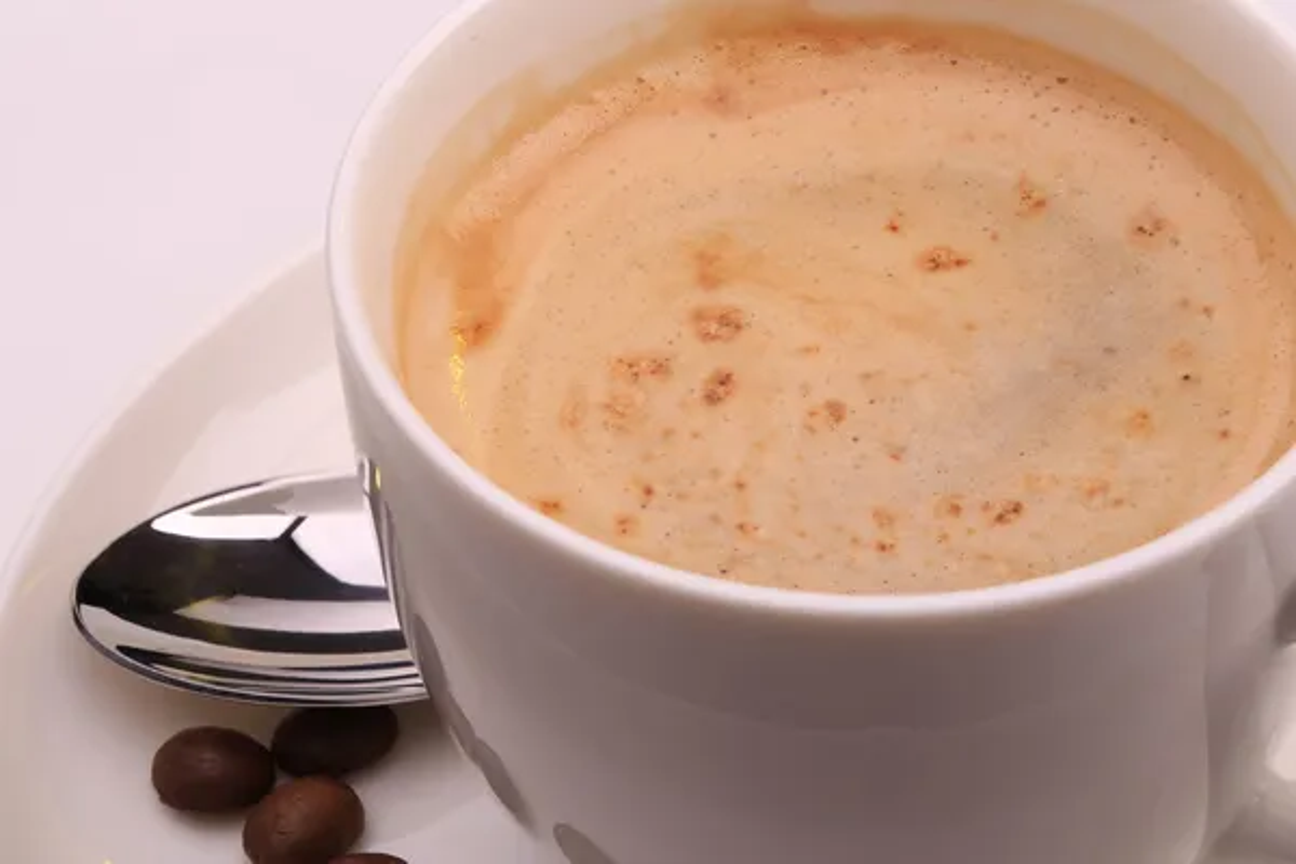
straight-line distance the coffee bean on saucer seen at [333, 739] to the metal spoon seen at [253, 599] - 0.7 inches.
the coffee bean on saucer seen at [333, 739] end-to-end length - 0.4 inches.
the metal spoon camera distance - 10.4 inches.
